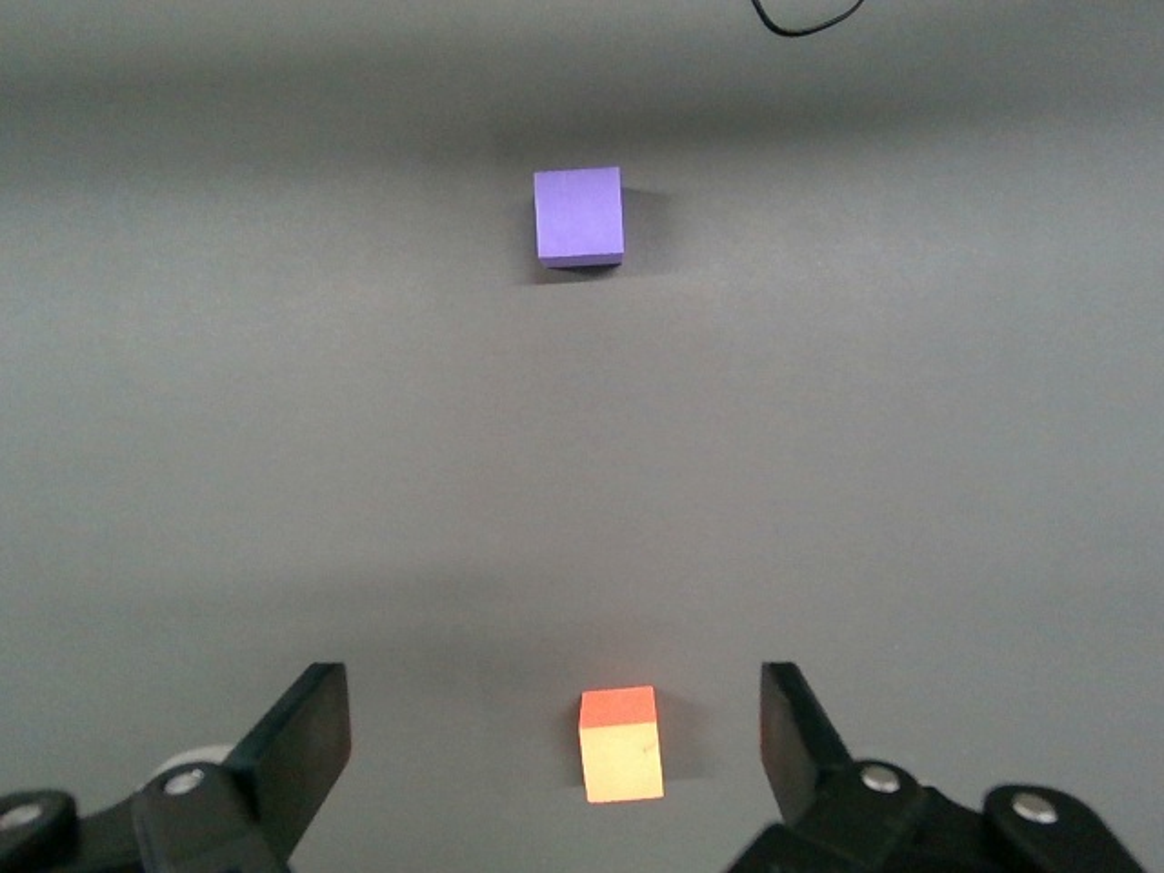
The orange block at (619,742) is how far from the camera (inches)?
21.3 in.

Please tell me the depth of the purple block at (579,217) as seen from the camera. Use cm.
50.2 cm.

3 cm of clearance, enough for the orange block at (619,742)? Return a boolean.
False

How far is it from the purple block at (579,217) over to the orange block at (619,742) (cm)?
39.6 cm.

